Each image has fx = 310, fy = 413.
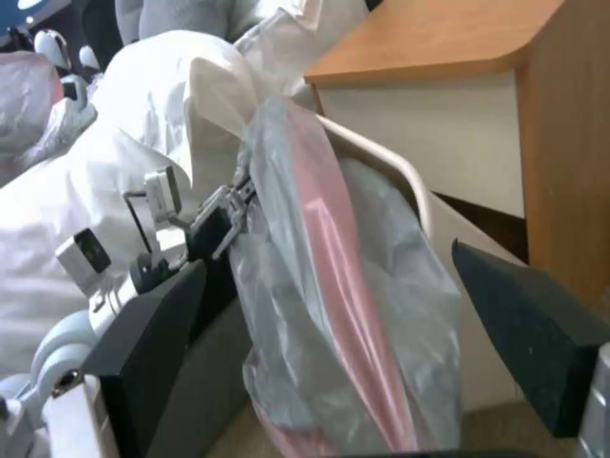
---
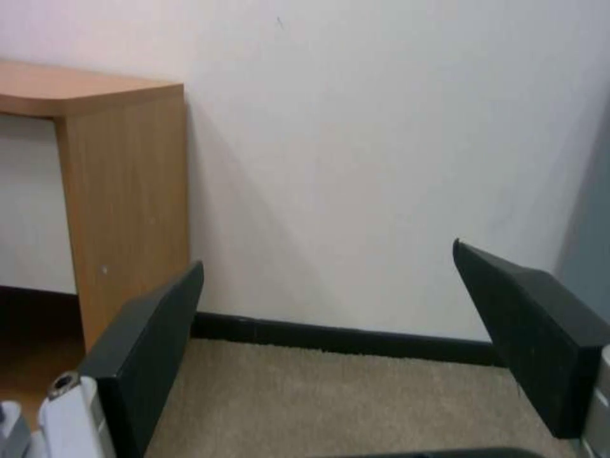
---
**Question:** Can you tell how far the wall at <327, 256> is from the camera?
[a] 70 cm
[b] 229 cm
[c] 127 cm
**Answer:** [a] 70 cm

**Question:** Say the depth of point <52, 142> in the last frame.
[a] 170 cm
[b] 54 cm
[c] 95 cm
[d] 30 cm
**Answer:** [d] 30 cm

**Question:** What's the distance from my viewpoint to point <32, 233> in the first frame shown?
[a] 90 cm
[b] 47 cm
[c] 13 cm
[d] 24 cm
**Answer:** [b] 47 cm

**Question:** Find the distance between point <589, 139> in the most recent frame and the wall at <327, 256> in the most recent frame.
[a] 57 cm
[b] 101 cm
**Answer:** [a] 57 cm

